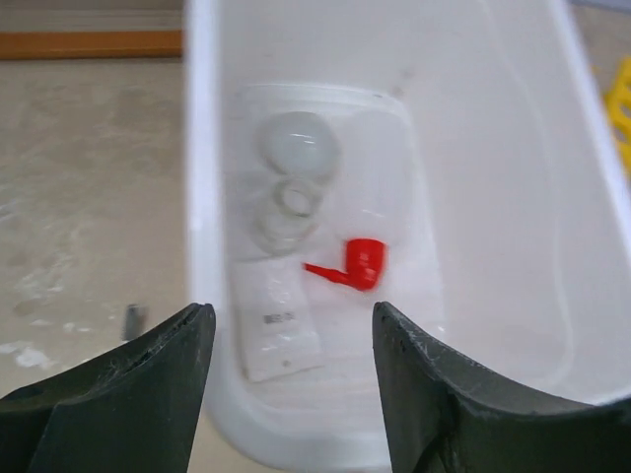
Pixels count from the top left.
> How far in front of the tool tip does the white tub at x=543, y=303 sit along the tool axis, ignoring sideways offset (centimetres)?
Approx. 7.1 cm.
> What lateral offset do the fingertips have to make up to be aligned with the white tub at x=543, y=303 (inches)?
Should be 6.2 in right.
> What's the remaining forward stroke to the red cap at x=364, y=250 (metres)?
About 0.131 m, forward only.
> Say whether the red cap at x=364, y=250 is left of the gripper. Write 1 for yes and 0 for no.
0
